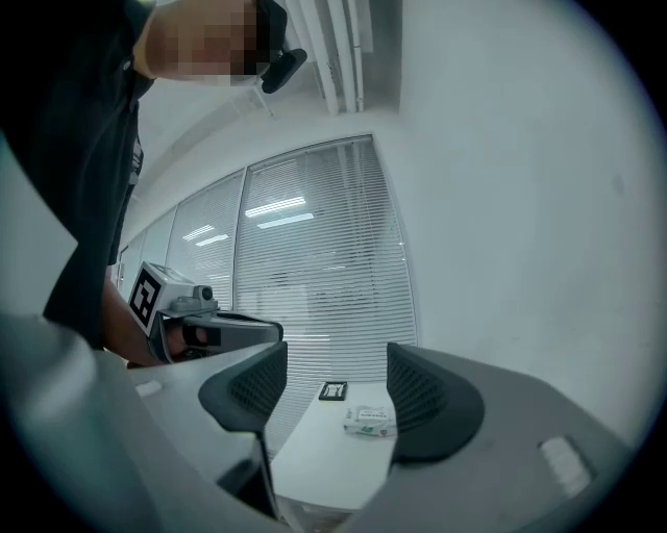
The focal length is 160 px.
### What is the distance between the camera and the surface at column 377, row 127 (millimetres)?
1043

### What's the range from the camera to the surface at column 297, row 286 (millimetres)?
940

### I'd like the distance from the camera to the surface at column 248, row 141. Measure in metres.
1.348

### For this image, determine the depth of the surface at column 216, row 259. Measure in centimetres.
110.7

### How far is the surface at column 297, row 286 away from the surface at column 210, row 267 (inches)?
32.7

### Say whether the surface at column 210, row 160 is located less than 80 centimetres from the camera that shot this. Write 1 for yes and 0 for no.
0

